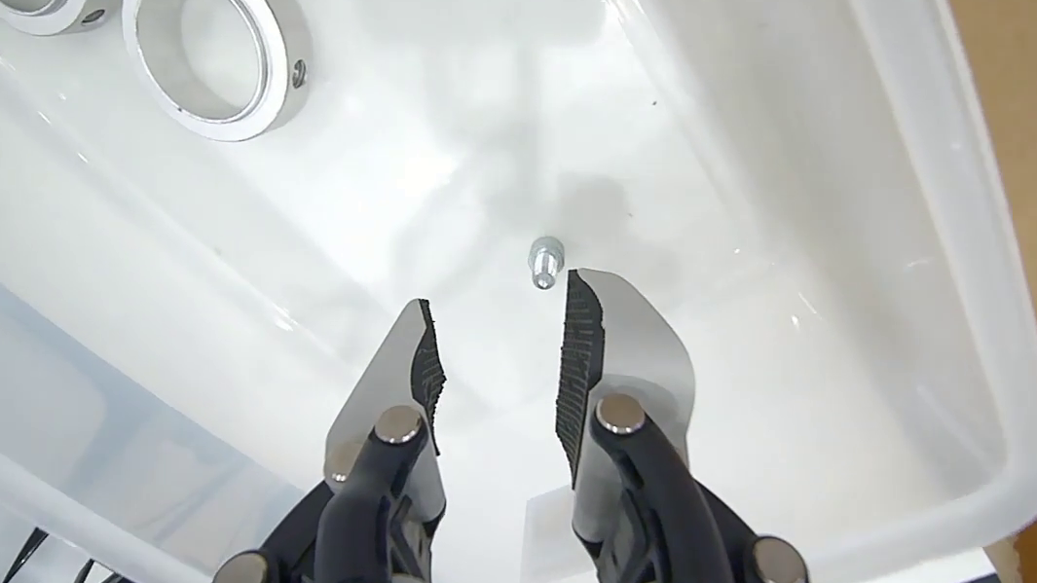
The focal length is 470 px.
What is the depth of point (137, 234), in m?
0.175
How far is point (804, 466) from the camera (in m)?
0.218
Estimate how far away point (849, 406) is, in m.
0.194
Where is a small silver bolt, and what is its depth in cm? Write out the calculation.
Pixel: (545, 259)
Endpoints: (546, 236), (546, 289)
Size in pixels = 289 - 236 = 53 px
Physical size ≈ 1.8 cm
Distance from the camera = focal length · physical size / size in pixels = 470 · 1.8 / 53 = 16.0 cm
